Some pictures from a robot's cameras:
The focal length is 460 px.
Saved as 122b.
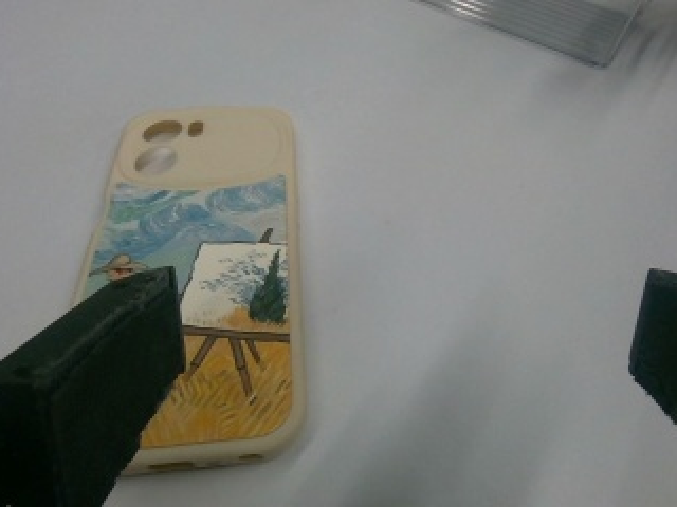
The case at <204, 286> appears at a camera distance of 178 mm.
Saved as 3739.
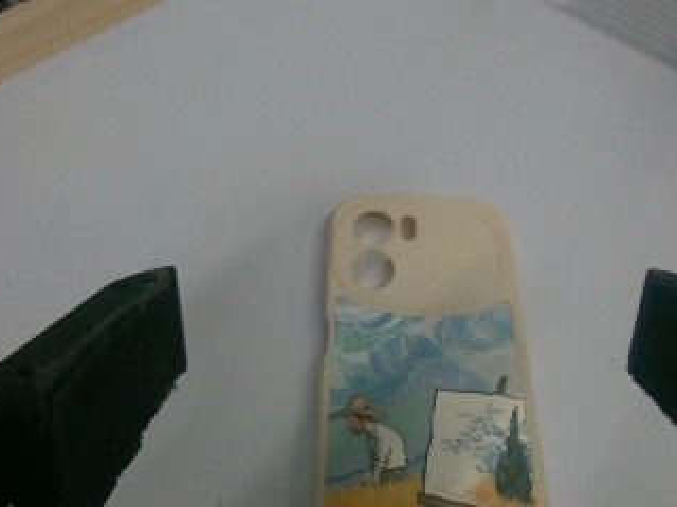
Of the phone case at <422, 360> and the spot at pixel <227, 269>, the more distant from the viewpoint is the spot at pixel <227, 269>.
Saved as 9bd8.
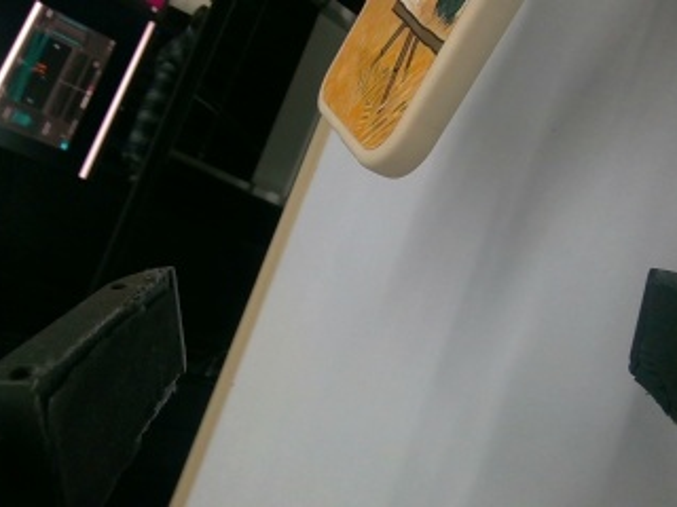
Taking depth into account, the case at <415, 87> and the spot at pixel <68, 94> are 1520 mm apart.
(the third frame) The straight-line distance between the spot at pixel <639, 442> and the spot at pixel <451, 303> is 98 mm.
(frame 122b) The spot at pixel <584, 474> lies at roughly 149 mm from the camera.
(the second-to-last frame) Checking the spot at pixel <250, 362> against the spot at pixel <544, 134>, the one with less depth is the spot at pixel <250, 362>.
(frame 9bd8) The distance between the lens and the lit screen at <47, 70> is 1332 mm.
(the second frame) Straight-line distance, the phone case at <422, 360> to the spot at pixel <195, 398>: 92 mm.
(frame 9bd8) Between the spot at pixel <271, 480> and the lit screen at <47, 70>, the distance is 1451 mm.
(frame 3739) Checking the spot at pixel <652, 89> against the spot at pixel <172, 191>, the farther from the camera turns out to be the spot at pixel <652, 89>.
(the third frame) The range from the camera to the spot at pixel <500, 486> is 163 mm.
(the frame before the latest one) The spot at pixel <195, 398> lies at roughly 186 mm from the camera.
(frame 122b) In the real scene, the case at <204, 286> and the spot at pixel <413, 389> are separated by 88 mm, point to point.
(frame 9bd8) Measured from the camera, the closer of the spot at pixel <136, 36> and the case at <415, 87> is the case at <415, 87>.
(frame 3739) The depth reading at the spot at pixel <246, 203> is 230 mm.
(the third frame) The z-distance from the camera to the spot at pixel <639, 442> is 130 mm.
